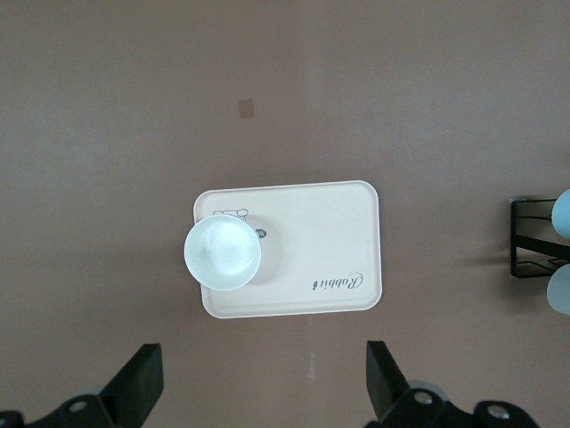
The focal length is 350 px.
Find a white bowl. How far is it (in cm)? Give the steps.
Location: (223, 247)
Edges: (184, 252), (260, 252)
Size in the image = 260 - 184 = 76 px
Real size: about 11.7 cm
Distance = focal length * real size / size in the image = 350 * 11.7 / 76 = 53.9 cm
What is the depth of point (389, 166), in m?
0.570
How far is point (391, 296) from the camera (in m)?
0.594
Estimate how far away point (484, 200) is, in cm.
57.4
